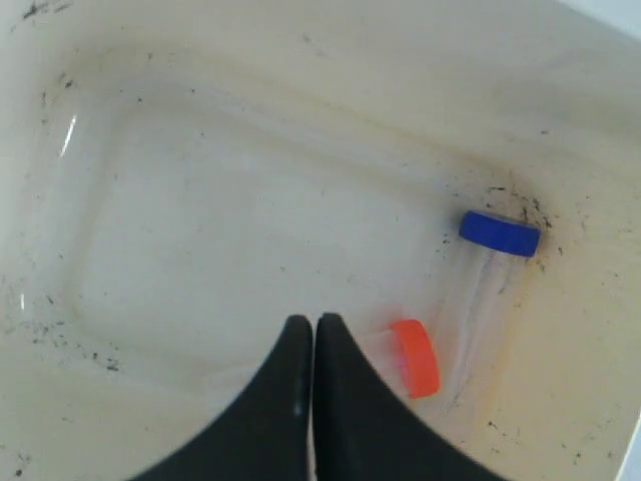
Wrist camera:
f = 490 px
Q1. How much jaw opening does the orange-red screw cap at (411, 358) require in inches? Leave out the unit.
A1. 0.7

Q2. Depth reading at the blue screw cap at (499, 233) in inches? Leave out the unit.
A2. 9.3

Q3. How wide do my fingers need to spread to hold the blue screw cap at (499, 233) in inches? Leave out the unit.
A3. 0.6

